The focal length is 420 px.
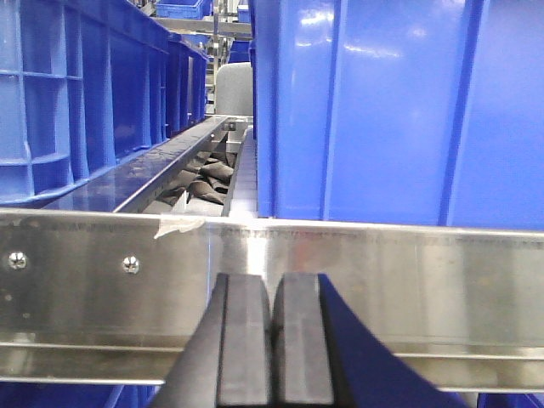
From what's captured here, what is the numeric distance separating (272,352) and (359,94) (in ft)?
0.577

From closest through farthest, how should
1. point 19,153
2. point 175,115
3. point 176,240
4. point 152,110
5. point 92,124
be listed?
point 176,240 → point 19,153 → point 92,124 → point 152,110 → point 175,115

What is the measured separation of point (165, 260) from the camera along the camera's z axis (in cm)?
22.4

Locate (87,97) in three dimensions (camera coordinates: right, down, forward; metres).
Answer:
(-0.146, -0.074, 0.344)

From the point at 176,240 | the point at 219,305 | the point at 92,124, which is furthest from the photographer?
the point at 92,124

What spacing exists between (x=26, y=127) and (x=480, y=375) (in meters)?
0.303

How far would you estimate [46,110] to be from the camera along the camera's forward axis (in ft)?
0.928

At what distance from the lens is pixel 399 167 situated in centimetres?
24.5

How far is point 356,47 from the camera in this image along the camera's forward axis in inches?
8.99

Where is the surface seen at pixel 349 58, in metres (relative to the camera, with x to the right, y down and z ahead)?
(0.042, -0.071, 0.229)

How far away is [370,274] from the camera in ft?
0.772

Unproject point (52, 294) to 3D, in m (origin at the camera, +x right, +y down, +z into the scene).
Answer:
(-0.113, 0.054, 0.224)

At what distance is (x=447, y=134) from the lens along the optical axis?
241 millimetres

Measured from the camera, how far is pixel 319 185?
24.7 cm

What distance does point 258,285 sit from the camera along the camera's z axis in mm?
104

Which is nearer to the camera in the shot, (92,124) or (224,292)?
(224,292)

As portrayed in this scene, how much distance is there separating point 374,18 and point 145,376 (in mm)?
228

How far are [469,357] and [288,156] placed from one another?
0.494 feet

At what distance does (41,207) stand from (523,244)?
0.948ft

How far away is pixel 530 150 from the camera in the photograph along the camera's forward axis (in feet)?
0.814

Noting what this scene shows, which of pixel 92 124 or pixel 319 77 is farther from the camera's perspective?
pixel 92 124

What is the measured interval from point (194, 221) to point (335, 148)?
8.9 cm

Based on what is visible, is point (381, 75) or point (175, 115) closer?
point (381, 75)
